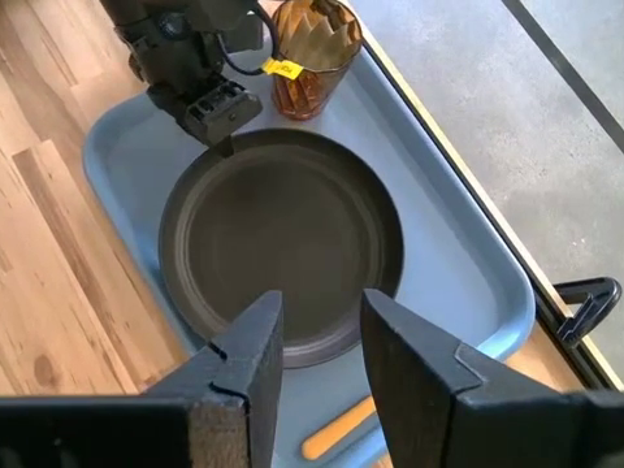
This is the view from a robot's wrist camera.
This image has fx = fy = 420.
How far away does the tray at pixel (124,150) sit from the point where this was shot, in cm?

Its depth is about 45.2 cm.

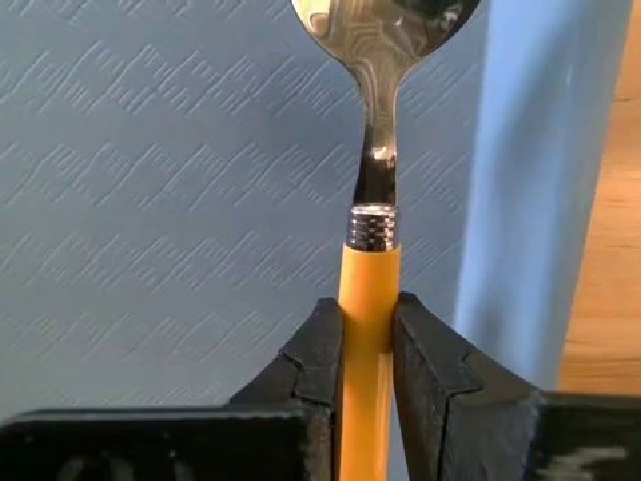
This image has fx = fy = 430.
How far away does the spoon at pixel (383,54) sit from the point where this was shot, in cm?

Its depth is about 8.5 cm.

